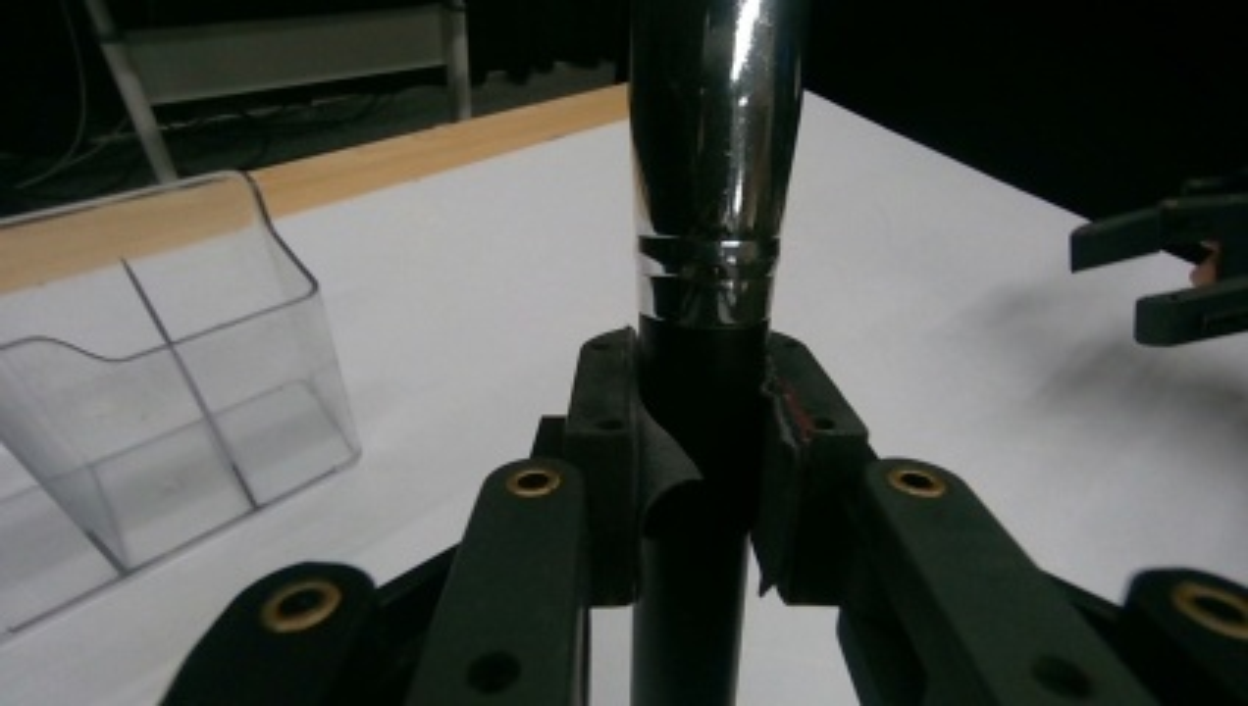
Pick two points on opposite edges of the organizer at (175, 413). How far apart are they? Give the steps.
Actual span ≈ 11.6 cm
Edges: (105, 201), (183, 545)
Apparent span = √((183 − 105)² + (545 − 201)²) = 353 px
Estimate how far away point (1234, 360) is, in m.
0.383
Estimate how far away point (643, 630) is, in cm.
9.7
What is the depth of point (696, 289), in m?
0.082
